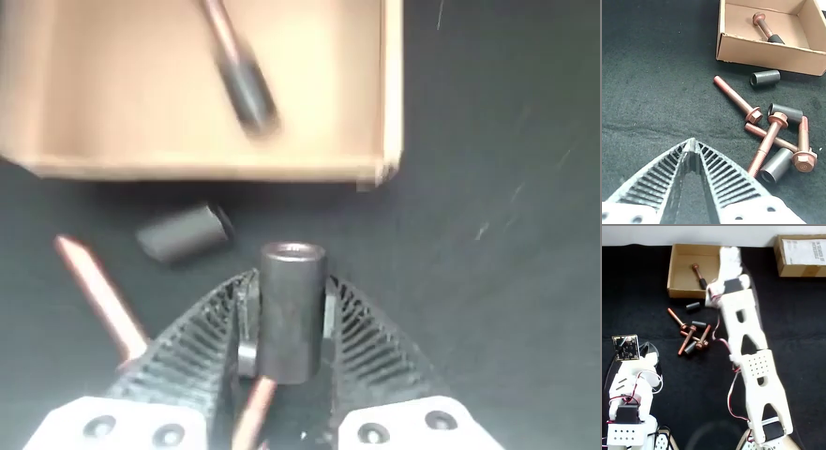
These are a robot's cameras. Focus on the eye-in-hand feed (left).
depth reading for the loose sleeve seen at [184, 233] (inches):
7.2
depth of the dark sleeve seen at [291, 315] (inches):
4.8
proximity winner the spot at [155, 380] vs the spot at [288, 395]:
spot at [155, 380]
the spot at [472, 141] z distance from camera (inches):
6.7
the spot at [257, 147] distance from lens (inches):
7.2
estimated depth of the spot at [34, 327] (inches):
8.4
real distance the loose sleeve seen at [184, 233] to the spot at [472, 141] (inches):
5.0
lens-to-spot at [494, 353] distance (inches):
7.1
